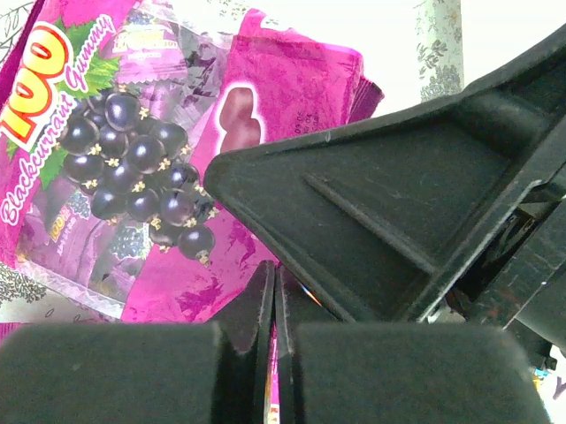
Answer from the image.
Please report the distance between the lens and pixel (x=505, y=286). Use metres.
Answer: Roughly 0.100 metres.
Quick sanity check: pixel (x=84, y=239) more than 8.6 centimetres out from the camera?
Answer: Yes.
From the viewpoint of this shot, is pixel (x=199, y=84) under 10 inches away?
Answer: Yes.
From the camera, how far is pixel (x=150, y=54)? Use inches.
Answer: Roughly 6.3 inches.
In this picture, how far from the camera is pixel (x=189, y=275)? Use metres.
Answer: Roughly 0.157 metres.
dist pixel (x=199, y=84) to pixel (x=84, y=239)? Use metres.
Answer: Roughly 0.082 metres.
